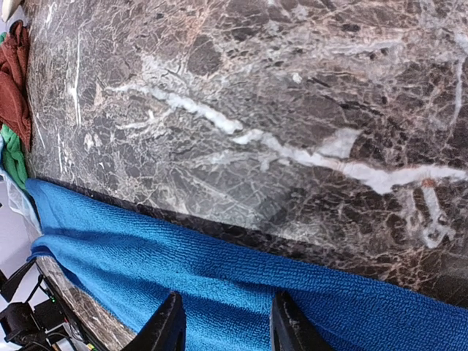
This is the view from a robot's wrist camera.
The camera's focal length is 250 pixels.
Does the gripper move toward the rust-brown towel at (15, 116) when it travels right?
no

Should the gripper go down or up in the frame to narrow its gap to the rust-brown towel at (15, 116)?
up

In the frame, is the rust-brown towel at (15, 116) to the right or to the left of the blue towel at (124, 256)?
left

